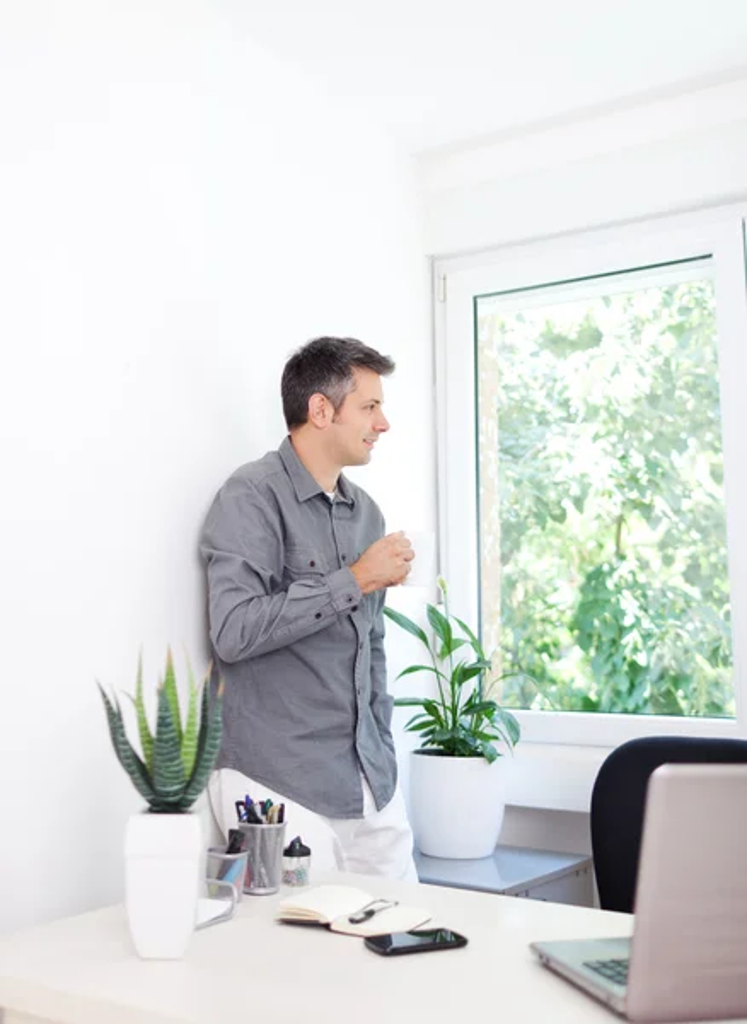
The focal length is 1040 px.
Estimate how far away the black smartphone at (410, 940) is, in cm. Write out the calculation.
Edge pixels: (365, 947), (464, 936)
Real size parallel to the image plane ≈ 13.1 cm
Size in the image = √((464 - 365)² + (947 - 936)²) = 100 px
Distance from the camera = focal length × real size / size in the image = 1040 × 13.1 / 100 = 136.2 cm
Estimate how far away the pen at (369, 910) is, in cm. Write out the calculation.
Edge pixels: (349, 923), (390, 900)
Real size parallel to the image plane ≈ 6.9 cm
Size in the image = √((390 - 349)² + (923 - 900)²) = 47 px
Distance from the camera = focal length × real size / size in the image = 1040 × 6.9 / 47 = 152.7 cm
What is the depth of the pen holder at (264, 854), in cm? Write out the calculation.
Edge pixels: (261, 824), (261, 895)
Real size parallel to the image plane ≈ 12.1 cm
Size in the image = 895 - 824 = 71 px
Distance from the camera = focal length × real size / size in the image = 1040 × 12.1 / 71 = 177.2 cm
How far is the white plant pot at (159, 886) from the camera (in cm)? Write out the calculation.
Edge pixels: (162, 814), (162, 960)
Real size parallel to the image plane ≈ 19.5 cm
Size in the image = 960 - 814 = 146 px
Distance from the camera = focal length × real size / size in the image = 1040 × 19.5 / 146 = 138.9 cm
